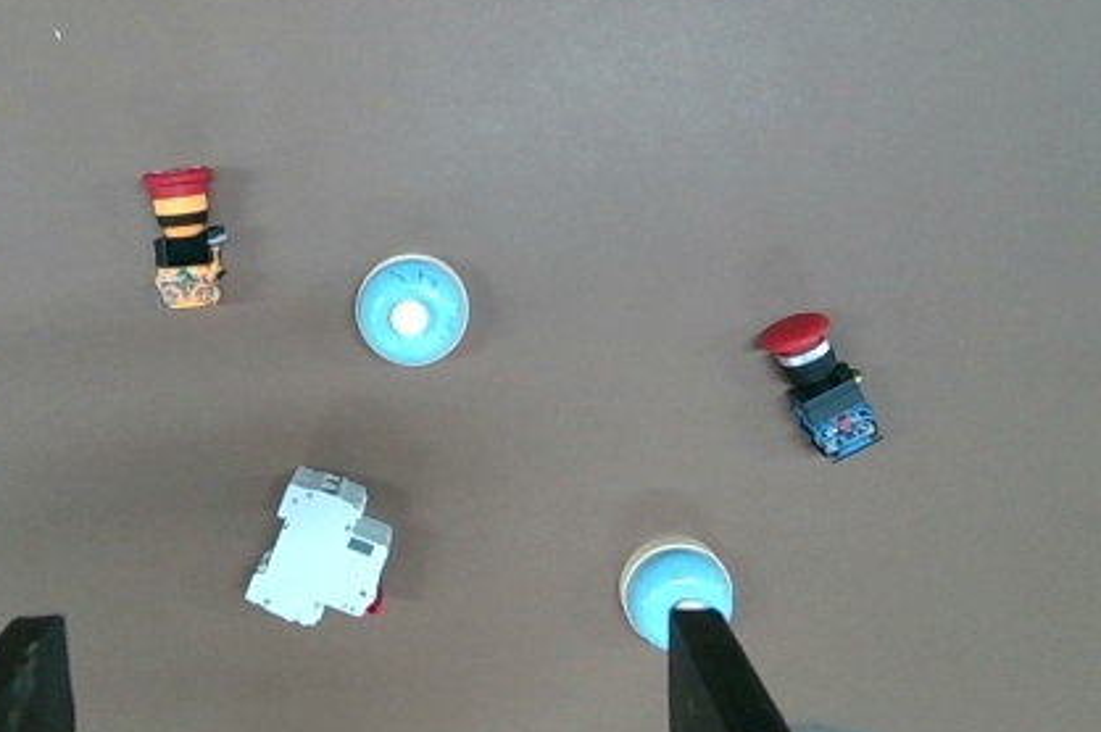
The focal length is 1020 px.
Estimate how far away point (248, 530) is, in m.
0.606
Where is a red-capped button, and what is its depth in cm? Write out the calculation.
Location: (802, 333)
Opposite edges: (768, 346), (828, 321)
Span in pixels = √((828 − 768)² + (346 − 321)²) = 65 px
Real span ≈ 3.5 cm
Depth = focal length × real span / span in pixels = 1020 × 3.5 / 65 = 54.9 cm
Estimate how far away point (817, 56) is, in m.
0.570
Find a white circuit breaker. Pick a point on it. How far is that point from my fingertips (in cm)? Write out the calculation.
Where the fingertips would meet: pixel (367, 630), depth ≈ 16.4 cm
White circuit breaker: pixel (327, 559), depth ≈ 57.1 cm
Forward = object depth − fingertip depth = 57.1 − 16.4 = 40.7 cm
Right of the fingertips ≈ -4.9 cm
Down from the fingertips ≈ 10.9 cm
Distance = √(forward² + right² + down²) = √(40.7² + (-4.9)² + 10.9²) = 42.4 cm
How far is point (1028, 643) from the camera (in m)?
0.599
